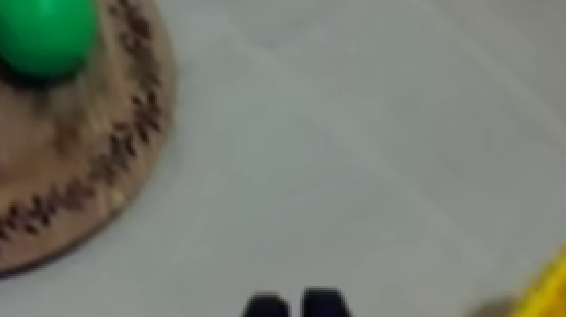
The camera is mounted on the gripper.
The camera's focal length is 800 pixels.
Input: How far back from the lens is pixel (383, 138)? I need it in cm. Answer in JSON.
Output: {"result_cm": 52.6}
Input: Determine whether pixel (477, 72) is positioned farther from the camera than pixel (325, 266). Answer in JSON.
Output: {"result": true}
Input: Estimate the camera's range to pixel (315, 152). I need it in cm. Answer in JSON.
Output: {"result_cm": 49.7}
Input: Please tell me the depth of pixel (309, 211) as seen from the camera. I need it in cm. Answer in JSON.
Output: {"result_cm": 46.8}
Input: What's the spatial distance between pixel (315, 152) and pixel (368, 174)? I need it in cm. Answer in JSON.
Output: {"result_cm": 3.7}
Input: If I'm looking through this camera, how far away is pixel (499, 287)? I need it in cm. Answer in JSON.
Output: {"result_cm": 48.9}
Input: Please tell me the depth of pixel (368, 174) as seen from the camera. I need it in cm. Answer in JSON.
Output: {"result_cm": 50.3}
